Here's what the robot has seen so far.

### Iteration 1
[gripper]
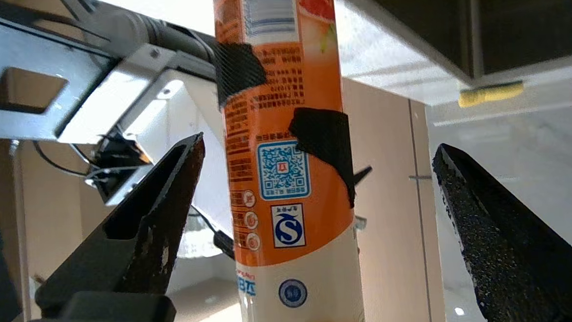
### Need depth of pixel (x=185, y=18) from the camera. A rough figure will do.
It's 229 mm away.


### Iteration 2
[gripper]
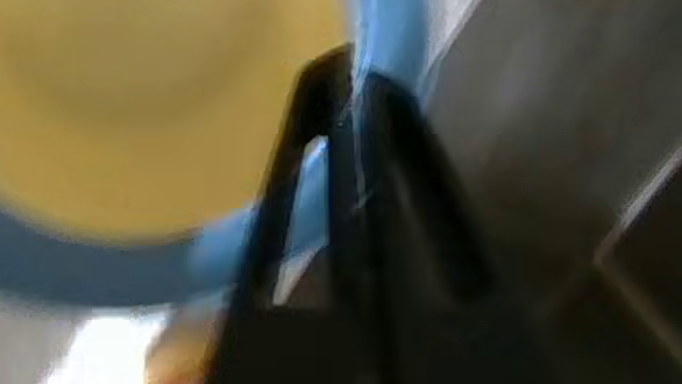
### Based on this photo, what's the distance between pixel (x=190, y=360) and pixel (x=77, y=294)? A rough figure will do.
Somewhere around 89 mm.

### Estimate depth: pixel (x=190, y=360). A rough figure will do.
Depth: 357 mm.


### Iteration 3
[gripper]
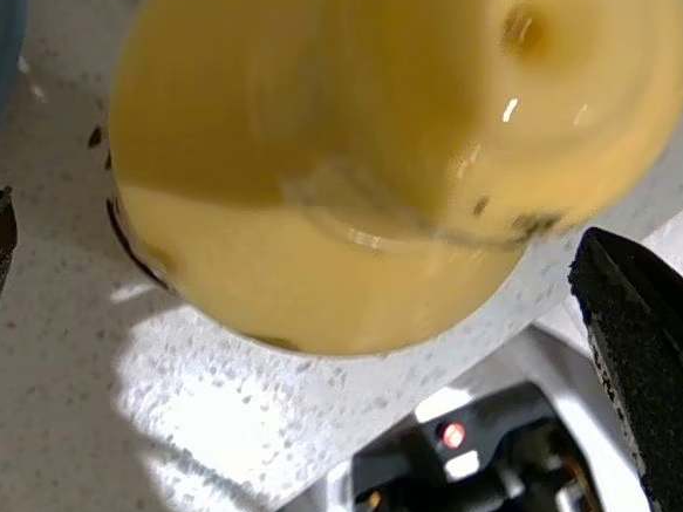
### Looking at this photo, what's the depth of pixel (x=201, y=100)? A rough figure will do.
About 80 mm from the camera.

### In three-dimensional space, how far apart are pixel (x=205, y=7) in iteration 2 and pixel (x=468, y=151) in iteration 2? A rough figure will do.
My estimate is 462 mm.

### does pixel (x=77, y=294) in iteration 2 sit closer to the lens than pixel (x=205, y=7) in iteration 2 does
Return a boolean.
False

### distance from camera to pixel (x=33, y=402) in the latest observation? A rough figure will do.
Somewhere near 263 mm.

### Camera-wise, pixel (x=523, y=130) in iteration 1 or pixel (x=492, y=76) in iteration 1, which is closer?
That would be pixel (x=492, y=76) in iteration 1.

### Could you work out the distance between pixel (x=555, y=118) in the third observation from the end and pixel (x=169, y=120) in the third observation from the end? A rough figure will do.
Straight line: 668 mm.

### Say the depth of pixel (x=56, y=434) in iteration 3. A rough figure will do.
Its depth is about 266 mm.

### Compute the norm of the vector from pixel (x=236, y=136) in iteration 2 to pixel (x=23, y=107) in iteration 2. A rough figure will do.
Estimated: 68 mm.

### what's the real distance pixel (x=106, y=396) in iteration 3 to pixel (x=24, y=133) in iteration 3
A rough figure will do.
About 101 mm.

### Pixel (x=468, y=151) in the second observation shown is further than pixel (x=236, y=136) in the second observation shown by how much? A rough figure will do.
The gap is 422 mm.

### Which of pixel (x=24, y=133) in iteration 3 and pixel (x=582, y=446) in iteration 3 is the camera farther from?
It's pixel (x=582, y=446) in iteration 3.

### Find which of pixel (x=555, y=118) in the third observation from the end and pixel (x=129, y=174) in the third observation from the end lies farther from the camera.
Pixel (x=555, y=118) in the third observation from the end lies farther out.

